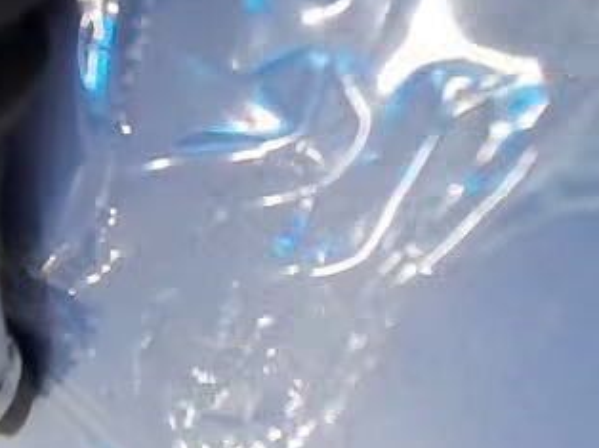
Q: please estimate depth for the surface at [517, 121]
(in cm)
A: Roughly 15.1 cm
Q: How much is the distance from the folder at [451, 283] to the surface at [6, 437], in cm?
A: Roughly 19.2 cm
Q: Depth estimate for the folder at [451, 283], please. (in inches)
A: Roughly 6.7 in
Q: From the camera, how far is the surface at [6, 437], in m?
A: Roughly 0.234 m
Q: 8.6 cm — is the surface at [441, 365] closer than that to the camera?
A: No
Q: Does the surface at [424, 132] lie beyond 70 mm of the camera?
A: Yes
